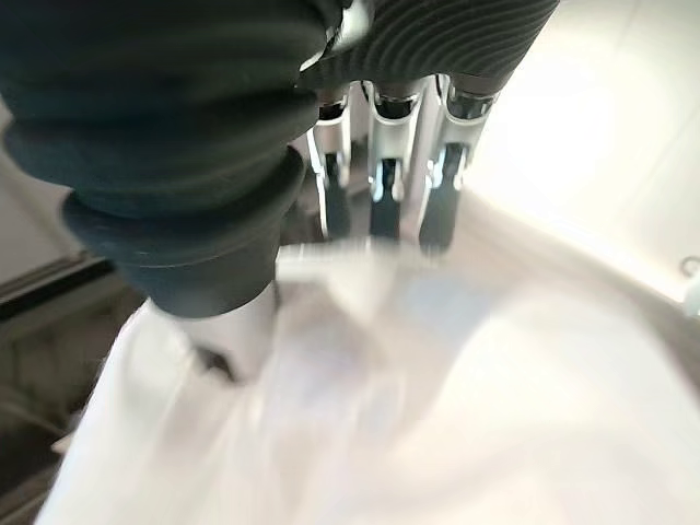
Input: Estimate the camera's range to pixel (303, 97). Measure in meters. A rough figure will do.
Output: That's 0.07 meters.
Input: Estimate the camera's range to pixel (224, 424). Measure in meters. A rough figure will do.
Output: That's 0.09 meters.
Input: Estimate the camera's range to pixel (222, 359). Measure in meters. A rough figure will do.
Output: That's 0.08 meters.
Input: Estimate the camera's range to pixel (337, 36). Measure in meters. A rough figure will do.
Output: That's 0.06 meters.
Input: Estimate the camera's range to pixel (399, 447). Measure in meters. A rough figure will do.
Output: That's 0.09 meters.
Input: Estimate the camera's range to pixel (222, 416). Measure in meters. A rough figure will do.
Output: That's 0.09 meters.
